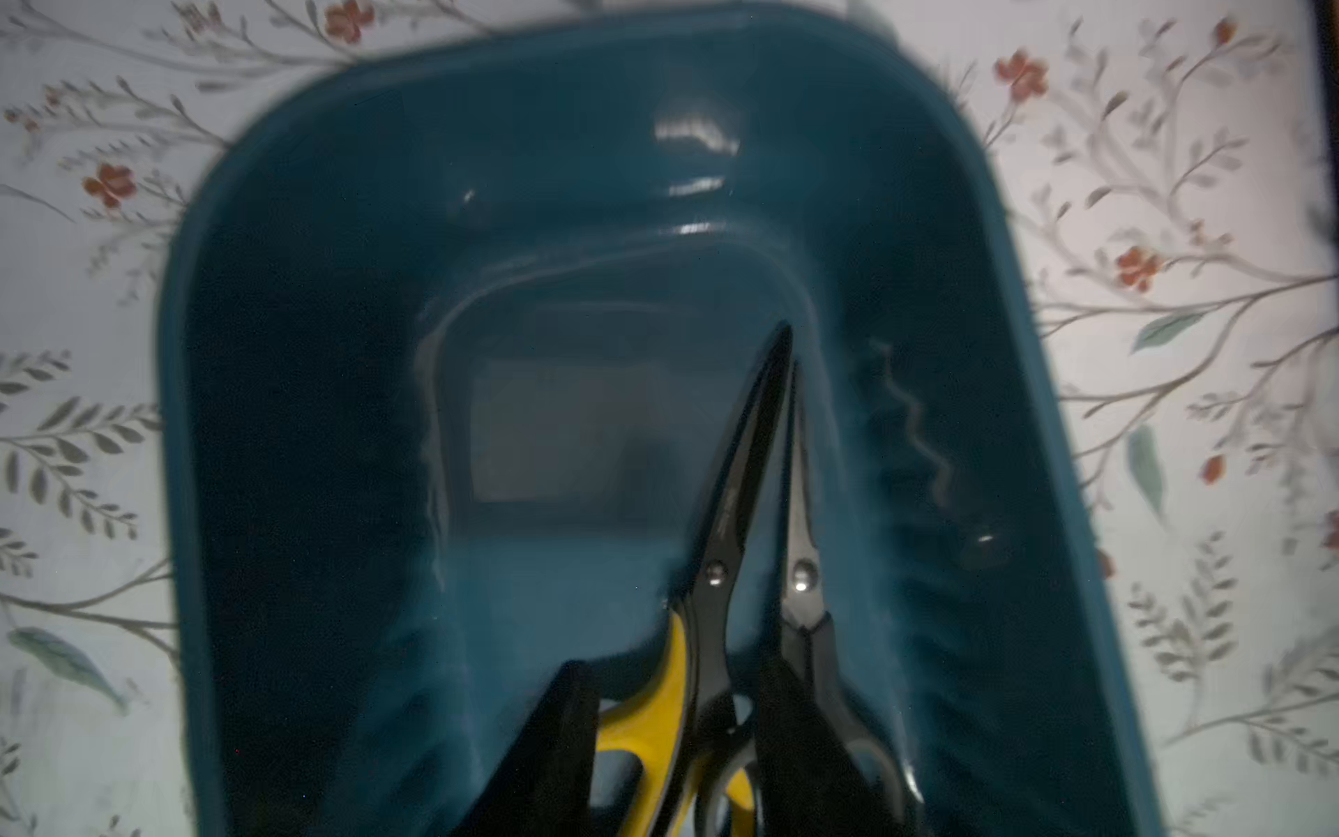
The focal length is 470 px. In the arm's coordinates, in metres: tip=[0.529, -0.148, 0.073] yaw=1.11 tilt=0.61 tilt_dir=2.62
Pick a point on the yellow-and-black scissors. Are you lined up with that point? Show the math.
Yellow-and-black scissors: at (676, 725)
Spot straight below the gripper: (662, 618)
Offset right in the image ~ 0.004 m
Offset up in the image ~ -0.025 m
Image right, in the arm's axes = (cos(yaw), sin(yaw)) = (cos(1.11), sin(1.11)) = (0.445, 0.896)
Image up, in the arm's axes = (-sin(yaw), cos(yaw)) = (-0.896, 0.445)
Move = offset right * image right + offset up * image up = 0.004 * (0.445, 0.896) + (-0.025) * (-0.896, 0.445) = (0.024, -0.008) m
Target = tip + move = (0.529, -0.148) + (0.024, -0.008) = (0.553, -0.156) m
Distance to move = sqrt(0.024**2 + (-0.008)**2) = 0.025 m
Lined up (within 0.02 m)? 0.025 >= 0.02, so no
